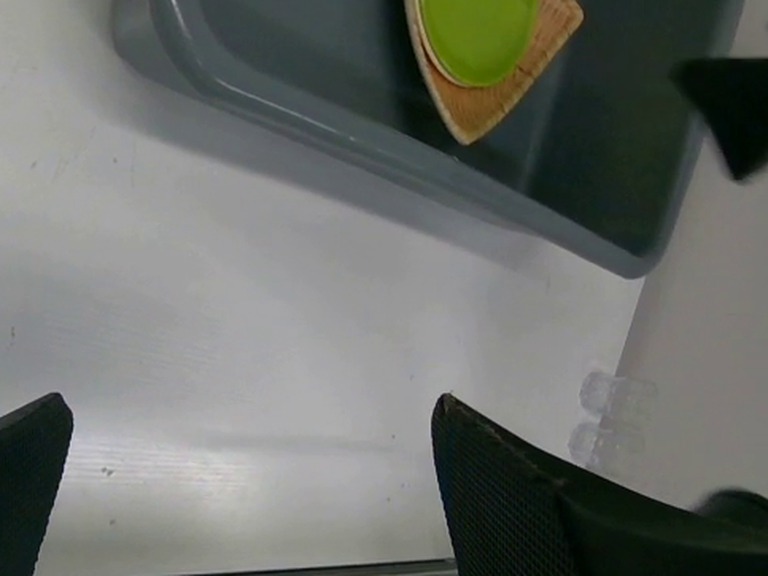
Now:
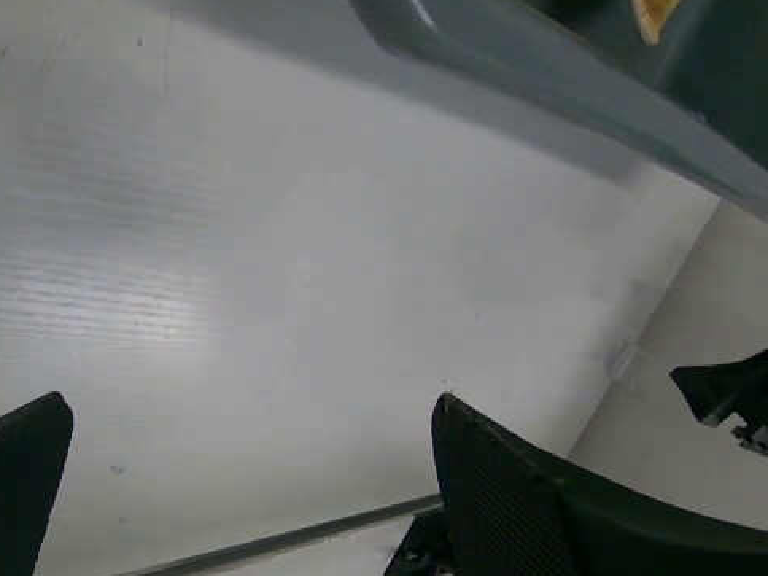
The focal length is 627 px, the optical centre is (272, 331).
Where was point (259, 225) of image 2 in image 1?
[207, 281]
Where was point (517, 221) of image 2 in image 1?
[430, 296]
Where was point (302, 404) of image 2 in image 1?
[262, 437]
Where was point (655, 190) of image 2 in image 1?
[564, 278]
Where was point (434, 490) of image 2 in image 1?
[413, 554]
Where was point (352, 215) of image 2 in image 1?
[279, 280]
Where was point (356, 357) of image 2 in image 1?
[304, 400]
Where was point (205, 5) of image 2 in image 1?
[156, 138]
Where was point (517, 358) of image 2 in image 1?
hidden
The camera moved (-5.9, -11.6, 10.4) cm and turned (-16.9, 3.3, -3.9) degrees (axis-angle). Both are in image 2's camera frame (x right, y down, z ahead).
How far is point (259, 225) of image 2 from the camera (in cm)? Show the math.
Match in image 1: (207, 281)
Lens distortion: small
With the camera's turn undone = (207, 281) rotated by (16.9, -3.3, 3.9) degrees = (174, 77)
Parallax in y = 77 - 225 = -148 px
Pixels from centre = 77 - 331 = -254 px
Depth = (focal length * move down - pixels from centre * move ahead) / parallax = (627 * (-11.6) - (-254) * 10.4) / (-148) = (-7273.2 - (-2641.6)) / (-148) = -4631.6 / (-148) = 31.3 cm
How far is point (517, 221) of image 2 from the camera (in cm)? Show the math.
Match in image 1: (430, 296)
Lens distortion: small
With the camera's turn undone = (430, 296) rotated by (16.9, -3.3, 3.9) degrees = (409, 114)
Parallax in x = 409 - 517 = -108 px
Pixels from centre = 409 - 272 = 137 px
Depth = (focal length * move right - pixels from centre * move ahead) / parallax = (627 * (-5.9) - 137 * 10.4) / (-108) = (-3699.3 - 1424.8) / (-108) = -5124.1 / (-108) = 47.4 cm
